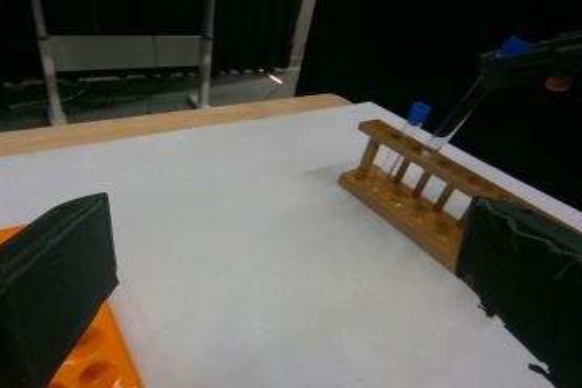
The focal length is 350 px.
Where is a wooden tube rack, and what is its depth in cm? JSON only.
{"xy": [417, 215], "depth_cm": 39.1}
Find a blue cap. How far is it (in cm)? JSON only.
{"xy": [419, 109], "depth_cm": 34.5}
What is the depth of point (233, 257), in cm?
31.9
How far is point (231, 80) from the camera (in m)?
2.47
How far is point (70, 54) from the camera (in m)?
1.55
